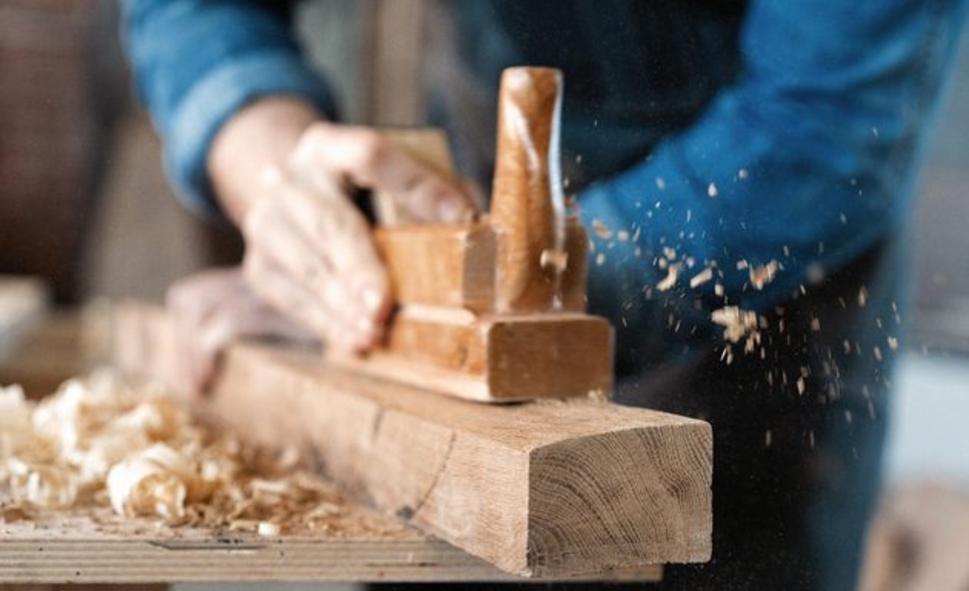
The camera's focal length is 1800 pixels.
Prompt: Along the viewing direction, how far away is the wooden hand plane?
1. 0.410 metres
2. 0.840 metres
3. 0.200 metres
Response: 2

